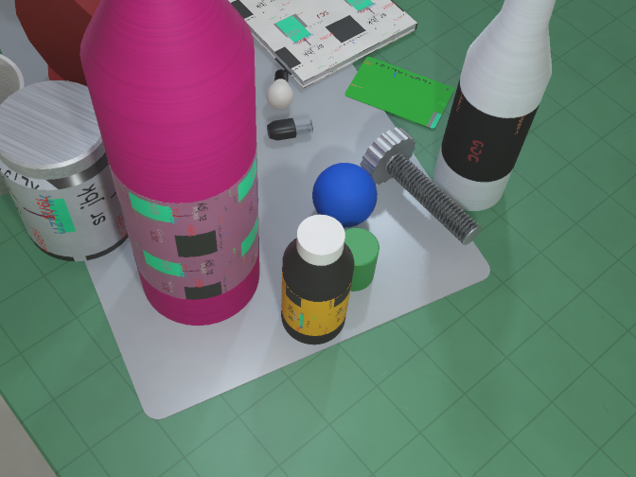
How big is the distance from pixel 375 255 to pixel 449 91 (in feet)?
0.710

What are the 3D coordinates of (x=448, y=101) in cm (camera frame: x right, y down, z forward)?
(11.6, -12.2, 72.3)

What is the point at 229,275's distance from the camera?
21.64 inches

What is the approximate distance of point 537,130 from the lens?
0.713 m

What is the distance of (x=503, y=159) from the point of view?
0.606 metres

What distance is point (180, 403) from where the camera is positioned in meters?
0.562

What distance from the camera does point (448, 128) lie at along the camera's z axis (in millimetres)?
617

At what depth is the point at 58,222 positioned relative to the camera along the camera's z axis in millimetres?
568

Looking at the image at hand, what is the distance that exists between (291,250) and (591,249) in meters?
0.265

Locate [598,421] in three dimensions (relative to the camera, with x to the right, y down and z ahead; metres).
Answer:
(0.198, 0.129, 0.570)

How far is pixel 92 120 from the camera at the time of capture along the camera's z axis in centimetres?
54.2

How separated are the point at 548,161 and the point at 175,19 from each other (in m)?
0.413

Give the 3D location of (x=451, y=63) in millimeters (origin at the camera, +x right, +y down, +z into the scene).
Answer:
(124, -162, 751)

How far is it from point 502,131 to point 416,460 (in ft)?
0.776

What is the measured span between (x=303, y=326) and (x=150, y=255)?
4.63 inches

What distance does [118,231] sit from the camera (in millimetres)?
607

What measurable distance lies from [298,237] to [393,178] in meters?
0.189

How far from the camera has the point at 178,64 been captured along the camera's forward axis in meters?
0.388
